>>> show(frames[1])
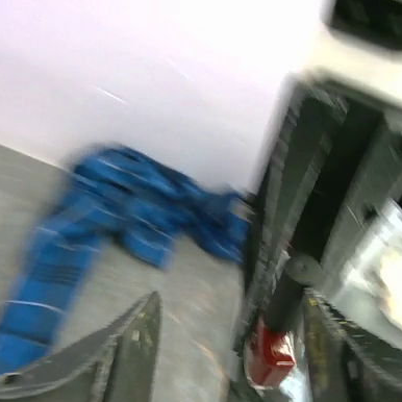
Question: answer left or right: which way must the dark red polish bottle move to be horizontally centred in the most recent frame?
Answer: left

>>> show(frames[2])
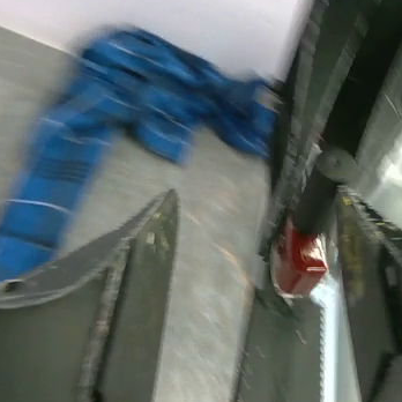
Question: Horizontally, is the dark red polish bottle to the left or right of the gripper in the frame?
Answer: right

